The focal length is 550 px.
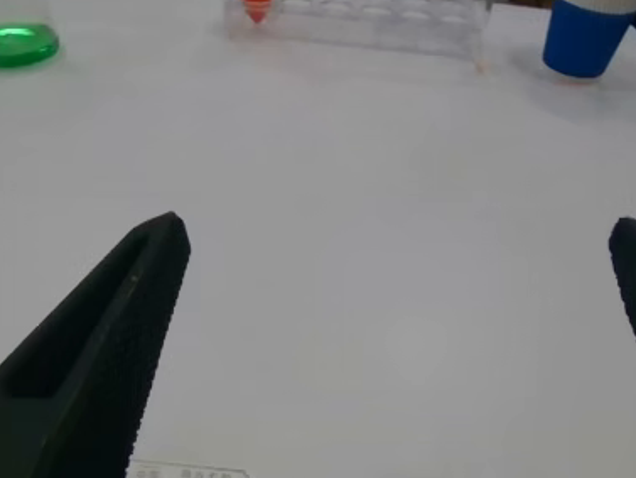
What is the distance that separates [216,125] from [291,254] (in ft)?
0.480

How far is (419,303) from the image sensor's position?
0.293 metres

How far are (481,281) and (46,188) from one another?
270 mm

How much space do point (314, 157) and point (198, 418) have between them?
0.678ft

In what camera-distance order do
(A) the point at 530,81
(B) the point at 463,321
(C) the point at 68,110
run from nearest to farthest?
(B) the point at 463,321 → (C) the point at 68,110 → (A) the point at 530,81

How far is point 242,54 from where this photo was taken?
1.645ft

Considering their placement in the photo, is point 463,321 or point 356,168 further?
point 356,168

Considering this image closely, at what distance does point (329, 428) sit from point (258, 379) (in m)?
0.041

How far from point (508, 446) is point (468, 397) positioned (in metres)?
0.028

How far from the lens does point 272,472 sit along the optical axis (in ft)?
0.733

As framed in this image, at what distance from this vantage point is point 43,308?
28.0cm

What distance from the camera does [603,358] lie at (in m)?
0.270

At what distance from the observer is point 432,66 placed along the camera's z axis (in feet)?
1.656

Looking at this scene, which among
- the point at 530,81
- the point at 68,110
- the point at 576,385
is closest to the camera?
the point at 576,385

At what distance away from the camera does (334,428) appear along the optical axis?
0.781 feet

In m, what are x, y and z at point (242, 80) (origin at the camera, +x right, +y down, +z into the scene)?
(-0.062, -0.132, 0.467)

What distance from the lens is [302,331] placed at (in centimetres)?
27.7

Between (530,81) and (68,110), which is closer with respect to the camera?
(68,110)

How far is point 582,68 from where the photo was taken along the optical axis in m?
0.486

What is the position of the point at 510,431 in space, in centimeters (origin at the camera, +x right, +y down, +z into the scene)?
(8.7, 8.7, 23.9)

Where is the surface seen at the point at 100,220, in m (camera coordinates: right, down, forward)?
(-0.127, -0.011, 0.331)

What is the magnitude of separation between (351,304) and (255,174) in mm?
127

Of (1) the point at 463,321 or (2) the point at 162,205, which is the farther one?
(2) the point at 162,205
